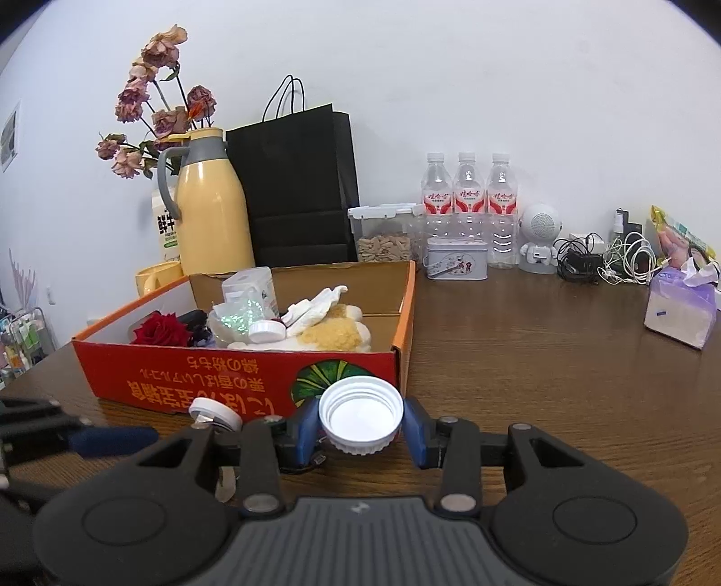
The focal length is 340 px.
Where in the image can you see an orange cardboard box?
406,311

I want to know how far the spot at pixel 452,228 is from the spot at pixel 180,87. I need it in centimeters. Leave out the unit.
79.1

Estimate the camera's range to the white ribbed cap @ 361,413. I need it in centimeters. Leave out the unit.
14.2

Is distance camera to the white astronaut speaker smaller than 100 cm? Answer yes or no.
Yes.

I'd like the distance from the camera to the yellow thermos. I need it in centimeters. Leave out the unit.
51.2

